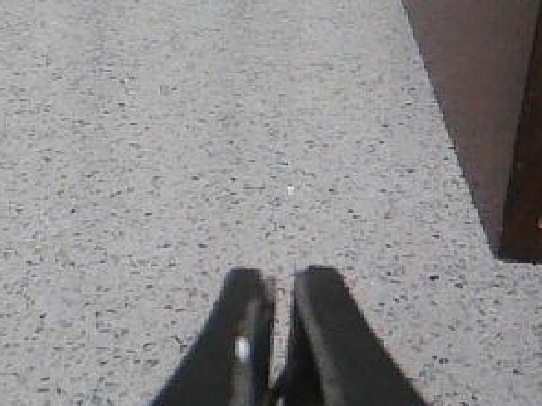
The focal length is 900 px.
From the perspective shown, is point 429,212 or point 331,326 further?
point 429,212

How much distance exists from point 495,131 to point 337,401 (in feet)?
0.701

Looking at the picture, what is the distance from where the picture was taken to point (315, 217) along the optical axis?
29.9 centimetres

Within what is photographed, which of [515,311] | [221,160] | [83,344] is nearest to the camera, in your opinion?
[83,344]

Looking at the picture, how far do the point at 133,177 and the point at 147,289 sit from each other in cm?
6.3

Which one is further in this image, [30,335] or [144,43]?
[144,43]

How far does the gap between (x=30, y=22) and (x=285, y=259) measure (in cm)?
21.9

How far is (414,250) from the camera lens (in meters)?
0.286

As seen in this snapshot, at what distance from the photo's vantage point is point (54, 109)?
0.354 meters

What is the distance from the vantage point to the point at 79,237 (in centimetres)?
28.3

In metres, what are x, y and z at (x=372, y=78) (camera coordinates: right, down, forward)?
(0.045, -0.055, 0.397)

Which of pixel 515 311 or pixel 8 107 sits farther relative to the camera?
pixel 8 107

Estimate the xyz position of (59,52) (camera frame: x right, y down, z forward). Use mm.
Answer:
(-95, -67, 403)

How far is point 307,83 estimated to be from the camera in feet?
1.277

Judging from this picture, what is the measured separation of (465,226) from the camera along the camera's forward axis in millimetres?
299

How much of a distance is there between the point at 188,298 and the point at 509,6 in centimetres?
12.9

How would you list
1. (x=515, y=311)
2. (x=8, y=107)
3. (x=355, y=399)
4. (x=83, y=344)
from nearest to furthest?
1. (x=355, y=399)
2. (x=83, y=344)
3. (x=515, y=311)
4. (x=8, y=107)

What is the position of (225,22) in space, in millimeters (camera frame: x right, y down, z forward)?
(-23, -89, 445)

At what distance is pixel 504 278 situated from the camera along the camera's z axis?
276 millimetres

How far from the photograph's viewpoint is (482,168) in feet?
0.982

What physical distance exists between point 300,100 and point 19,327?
167 mm

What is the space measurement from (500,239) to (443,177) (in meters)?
0.052

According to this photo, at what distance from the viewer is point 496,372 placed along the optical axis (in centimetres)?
24.3
